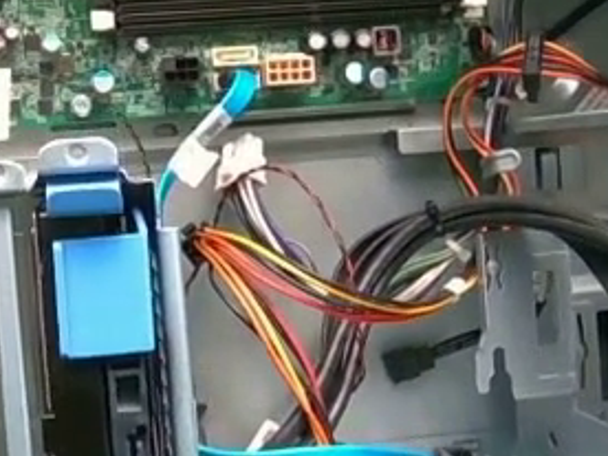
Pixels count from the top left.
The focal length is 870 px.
(1) Compute the depth of pixel (283, 133) in camera coordinates.
Options: 18.3 cm | 35.4 cm
Solution: 35.4 cm
(2) How far is pixel (503, 421) away from pixel (36, 333)?
Options: 6.7 cm | 25.2 cm | 13.0 cm
Solution: 25.2 cm
(3) Of pixel (503, 421) and pixel (595, 408), which has the smaller depth?
Options: pixel (595, 408) | pixel (503, 421)
Solution: pixel (595, 408)
(4) Taking depth into account, what's the distance between pixel (516, 181) and pixel (256, 188)?
Options: 13.8 cm | 9.8 cm
Solution: 9.8 cm
(5) Distance to pixel (516, 181) exceeds distance to pixel (42, 380) by how much?
Options: 27.2 cm | 15.1 cm
Solution: 15.1 cm
(6) Please compare pixel (36, 333) and pixel (256, 188) and say which is nearer to the camera.
Options: pixel (36, 333) | pixel (256, 188)
Solution: pixel (36, 333)
(7) Based on this photo, what's the distance between pixel (283, 133) and pixel (42, 380)?
Options: 18.3 cm | 8.7 cm | 4.1 cm
Solution: 18.3 cm
